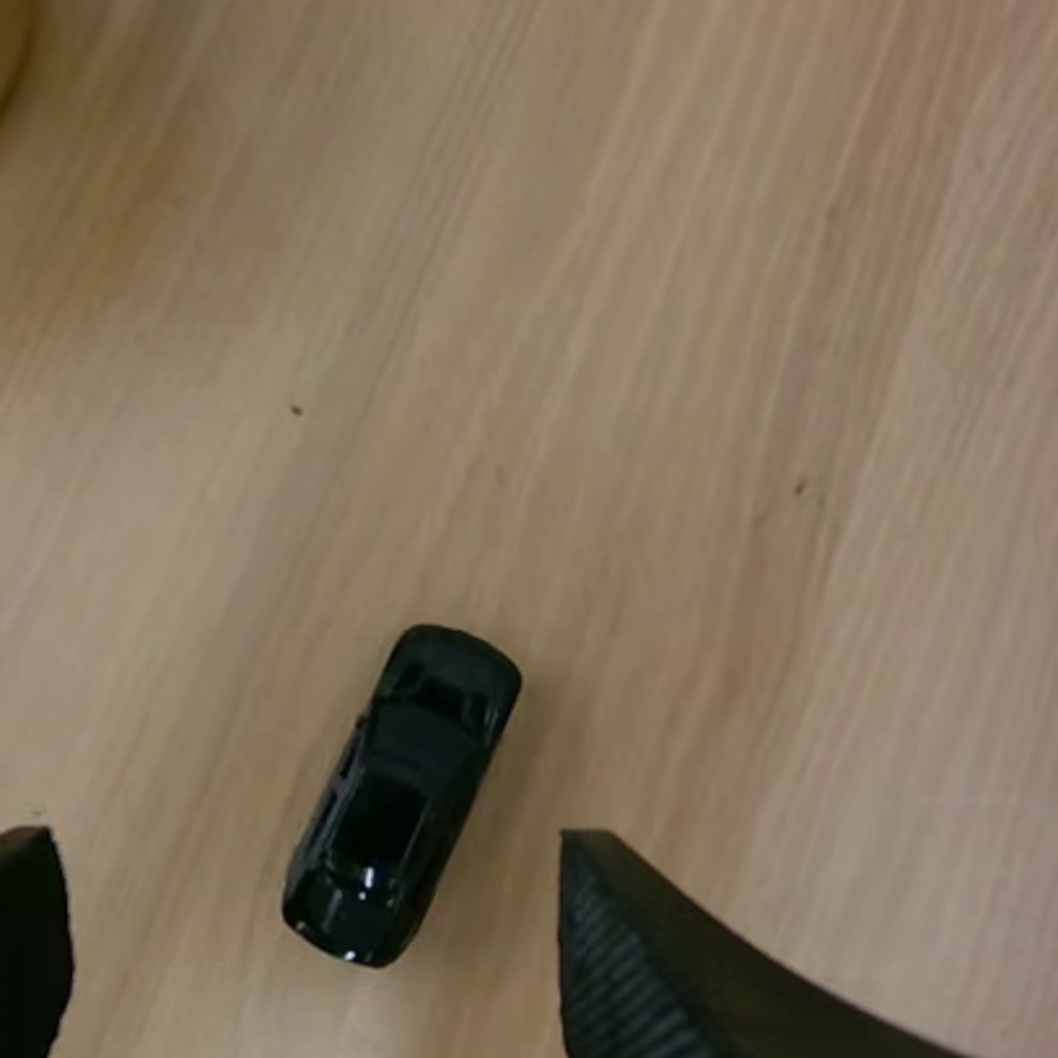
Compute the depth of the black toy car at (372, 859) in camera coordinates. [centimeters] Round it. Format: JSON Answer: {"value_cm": 19}
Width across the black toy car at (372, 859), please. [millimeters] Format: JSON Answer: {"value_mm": 26}
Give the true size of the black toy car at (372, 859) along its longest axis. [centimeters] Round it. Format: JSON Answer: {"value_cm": 7}
